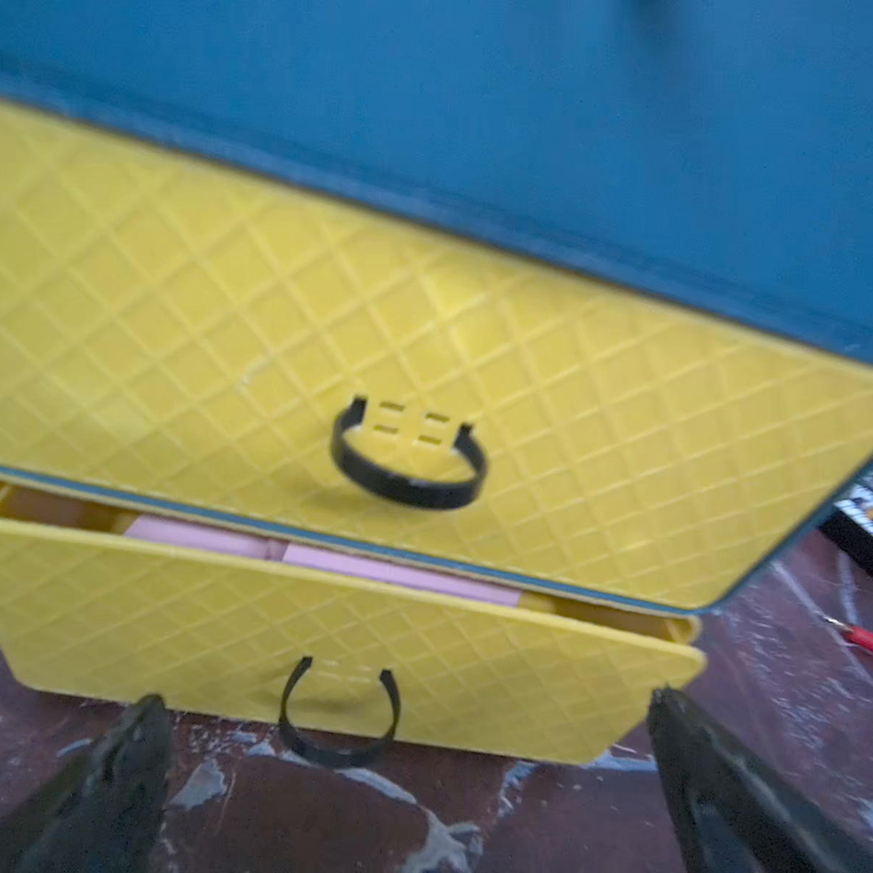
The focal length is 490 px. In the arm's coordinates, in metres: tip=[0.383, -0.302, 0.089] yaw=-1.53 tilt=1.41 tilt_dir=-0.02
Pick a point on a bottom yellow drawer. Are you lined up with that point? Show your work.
Bottom yellow drawer: pixel (243, 650)
Spot straight below the gripper: (327, 846)
Offset right in the picture ≈ -0.035 m
Offset up in the picture ≈ 0.025 m
Picture right, in the arm's axes = (cos(yaw), sin(yaw)) = (cos(-1.53), sin(-1.53)) = (0.041, -0.999)
Picture up, in the arm's axes = (-sin(yaw), cos(yaw)) = (0.999, 0.041)
Move = offset right × picture right + offset up × picture up = -0.035 × (0.041, -0.999) + 0.025 × (0.999, 0.041) = (0.024, 0.036) m
Target = tip + move = (0.383, -0.302) + (0.024, 0.036) = (0.407, -0.266) m
Distance to move = √(0.024² + 0.036²) = 0.043 m
Lined up (within 0.02 m)? 0.043 ≥ 0.02, so no
